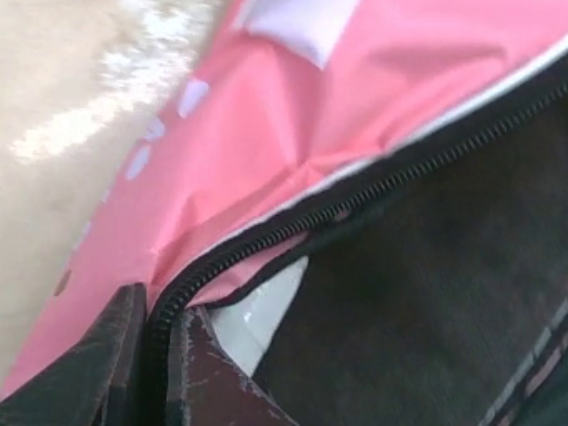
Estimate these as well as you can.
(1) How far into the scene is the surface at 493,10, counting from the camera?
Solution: 6.8in from the camera.
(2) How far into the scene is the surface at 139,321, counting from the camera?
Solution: 4.3in from the camera.
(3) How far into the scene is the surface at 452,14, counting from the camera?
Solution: 6.7in from the camera.
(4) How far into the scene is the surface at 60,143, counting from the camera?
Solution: 10.5in from the camera.
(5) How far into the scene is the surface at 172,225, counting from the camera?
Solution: 5.6in from the camera.
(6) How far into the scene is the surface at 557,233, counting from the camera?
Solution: 8.2in from the camera.
